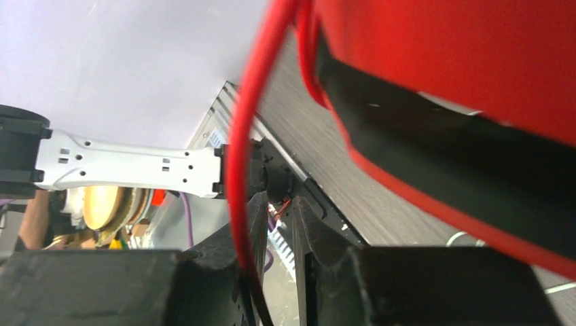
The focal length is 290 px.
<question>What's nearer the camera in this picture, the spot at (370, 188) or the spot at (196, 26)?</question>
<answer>spot at (370, 188)</answer>
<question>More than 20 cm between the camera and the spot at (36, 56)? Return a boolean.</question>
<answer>True</answer>
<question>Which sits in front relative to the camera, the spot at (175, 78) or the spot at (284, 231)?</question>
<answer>spot at (284, 231)</answer>
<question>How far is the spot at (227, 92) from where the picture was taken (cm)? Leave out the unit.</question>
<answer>68.2</answer>
